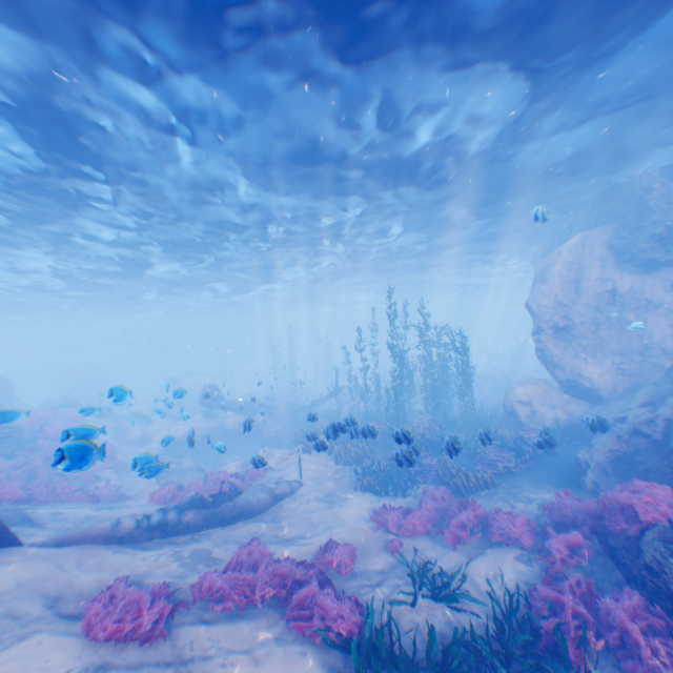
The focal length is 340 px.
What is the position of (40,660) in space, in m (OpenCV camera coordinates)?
(-4.41, 4.83, 5.01)

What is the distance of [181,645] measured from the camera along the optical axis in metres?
5.79

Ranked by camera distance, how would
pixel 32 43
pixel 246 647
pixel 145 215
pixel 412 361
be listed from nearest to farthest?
pixel 246 647, pixel 32 43, pixel 145 215, pixel 412 361

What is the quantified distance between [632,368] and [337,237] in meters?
16.5

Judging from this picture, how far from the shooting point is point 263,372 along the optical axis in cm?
5884

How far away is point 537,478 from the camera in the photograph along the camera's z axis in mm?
11039

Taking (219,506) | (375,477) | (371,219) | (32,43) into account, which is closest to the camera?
(32,43)

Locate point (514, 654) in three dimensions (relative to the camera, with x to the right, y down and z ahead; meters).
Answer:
(2.75, 4.90, 5.18)

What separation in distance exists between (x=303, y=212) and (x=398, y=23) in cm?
1054

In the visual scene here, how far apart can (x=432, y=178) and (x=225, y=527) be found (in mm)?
15637

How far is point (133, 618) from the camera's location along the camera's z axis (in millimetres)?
5797

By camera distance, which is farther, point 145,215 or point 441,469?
point 145,215

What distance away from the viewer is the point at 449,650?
19.0 feet

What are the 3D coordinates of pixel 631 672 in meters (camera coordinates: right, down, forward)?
(4.49, 5.11, 5.12)

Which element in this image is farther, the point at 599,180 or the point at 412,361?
the point at 412,361

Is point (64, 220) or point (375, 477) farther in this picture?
point (64, 220)

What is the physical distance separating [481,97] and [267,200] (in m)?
9.66

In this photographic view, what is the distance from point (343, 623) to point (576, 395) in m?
14.2

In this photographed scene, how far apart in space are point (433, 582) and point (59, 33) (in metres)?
14.7

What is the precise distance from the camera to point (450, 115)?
426 inches

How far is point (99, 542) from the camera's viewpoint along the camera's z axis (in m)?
8.25

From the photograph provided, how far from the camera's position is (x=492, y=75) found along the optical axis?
9297 mm

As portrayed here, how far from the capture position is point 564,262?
56.9 feet
